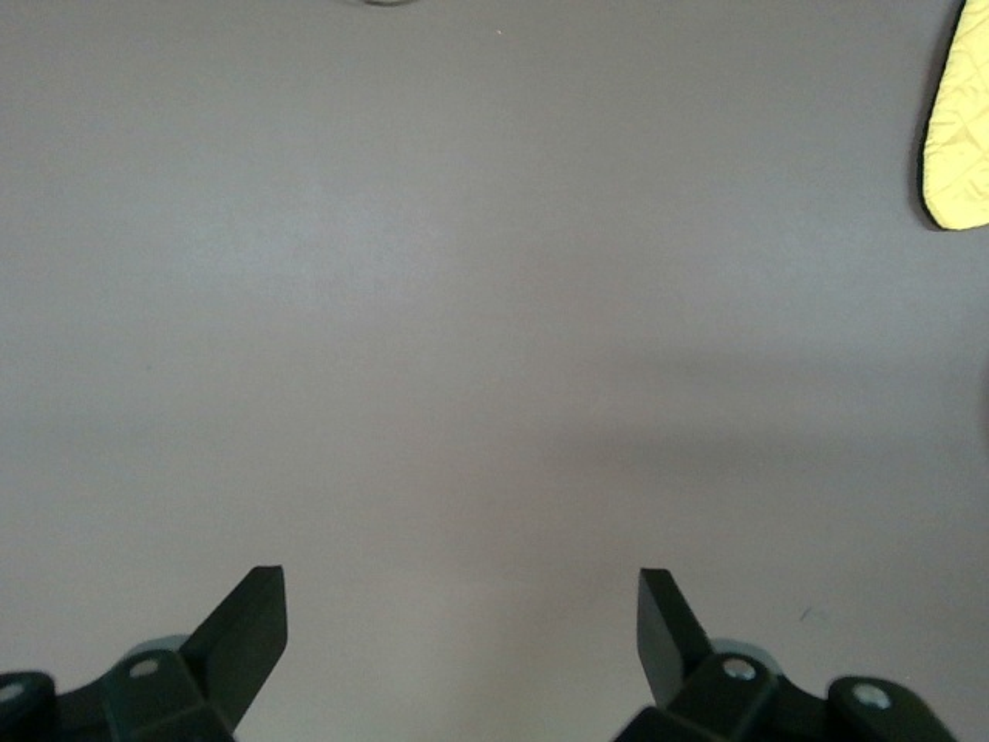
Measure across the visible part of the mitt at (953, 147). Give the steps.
Physical size ~ 17.9 cm
Endpoints: (953, 34), (953, 229)
Size in the image = 229 - 34 = 195 px
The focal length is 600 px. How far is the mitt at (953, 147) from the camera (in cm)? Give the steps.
Depth = focal length * physical size / size in the image = 600 * 17.9 / 195 = 55.1 cm
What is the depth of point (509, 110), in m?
0.584
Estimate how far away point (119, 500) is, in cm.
64.7
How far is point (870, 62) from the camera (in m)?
0.573
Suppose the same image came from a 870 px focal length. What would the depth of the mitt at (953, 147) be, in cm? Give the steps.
Depth = focal length * physical size / size in the image = 870 * 17.9 / 195 = 79.9 cm
